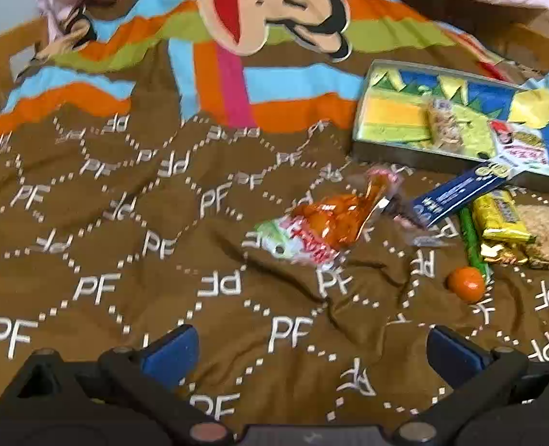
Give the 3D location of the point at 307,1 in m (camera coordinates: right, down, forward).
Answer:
(0.052, -0.437, 0.604)

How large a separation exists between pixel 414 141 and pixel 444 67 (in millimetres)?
236

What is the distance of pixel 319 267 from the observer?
0.281 metres

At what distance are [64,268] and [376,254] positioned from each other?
25.2cm

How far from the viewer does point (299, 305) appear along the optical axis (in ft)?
0.854

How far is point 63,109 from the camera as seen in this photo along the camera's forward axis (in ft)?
1.212

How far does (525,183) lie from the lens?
375 mm

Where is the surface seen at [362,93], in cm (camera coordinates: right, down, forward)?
(13.0, -19.8, 50.9)

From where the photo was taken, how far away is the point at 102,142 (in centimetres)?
36.1

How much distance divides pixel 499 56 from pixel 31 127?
2.738 feet

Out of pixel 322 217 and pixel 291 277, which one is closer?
pixel 291 277

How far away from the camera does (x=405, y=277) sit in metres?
0.279

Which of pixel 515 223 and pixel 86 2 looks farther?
pixel 86 2

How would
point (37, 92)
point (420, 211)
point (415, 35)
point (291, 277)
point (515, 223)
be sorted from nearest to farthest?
point (291, 277) → point (515, 223) → point (420, 211) → point (37, 92) → point (415, 35)

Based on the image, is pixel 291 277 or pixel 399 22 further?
pixel 399 22

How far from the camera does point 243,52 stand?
0.537 meters

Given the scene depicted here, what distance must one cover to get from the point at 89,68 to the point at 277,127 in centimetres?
35.6

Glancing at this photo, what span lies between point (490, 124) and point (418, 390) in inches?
18.03

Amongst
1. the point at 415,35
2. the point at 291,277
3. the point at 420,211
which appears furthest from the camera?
the point at 415,35

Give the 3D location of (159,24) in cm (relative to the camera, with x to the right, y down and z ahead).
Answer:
(-21.6, -35.7, 55.2)

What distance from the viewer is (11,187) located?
0.268 metres

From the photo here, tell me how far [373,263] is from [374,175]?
3.51 inches

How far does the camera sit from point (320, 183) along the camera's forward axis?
1.216ft
